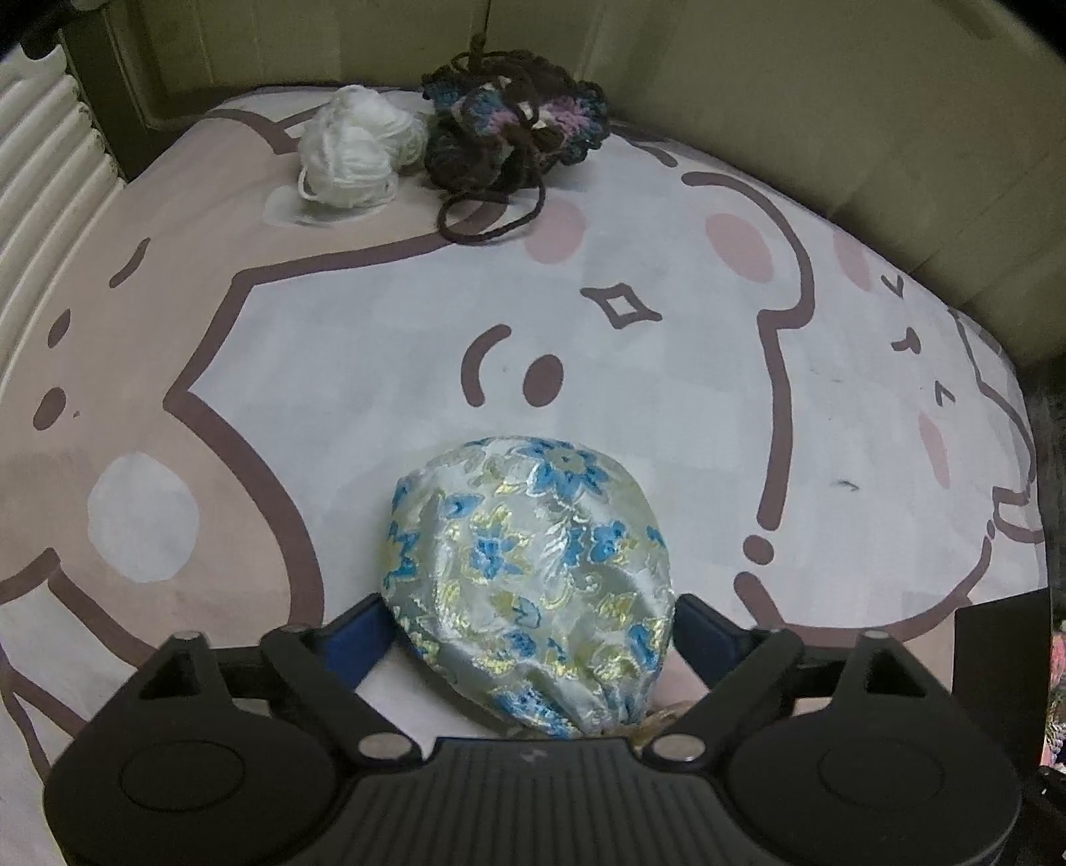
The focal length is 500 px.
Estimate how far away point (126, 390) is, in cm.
15.8
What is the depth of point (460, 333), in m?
0.189
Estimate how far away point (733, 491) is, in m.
0.193
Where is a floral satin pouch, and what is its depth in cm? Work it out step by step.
Position in the image: (527, 566)
Edge pixels: (382, 567), (674, 603)
Span in the image = √((674 - 382)² + (603 - 567)²) = 294 px
Real span ≈ 7.7 cm
Depth = focal length × real span / span in the image = 500 × 7.7 / 294 = 13.1 cm
